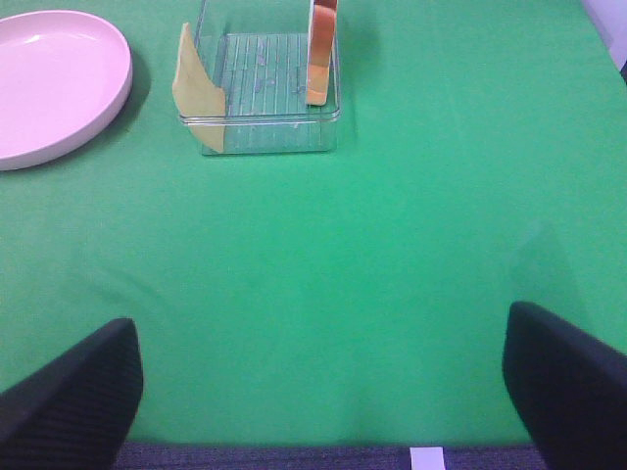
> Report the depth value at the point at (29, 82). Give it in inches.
19.3
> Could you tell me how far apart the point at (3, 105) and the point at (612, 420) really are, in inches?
21.3
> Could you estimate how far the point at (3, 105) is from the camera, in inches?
18.6
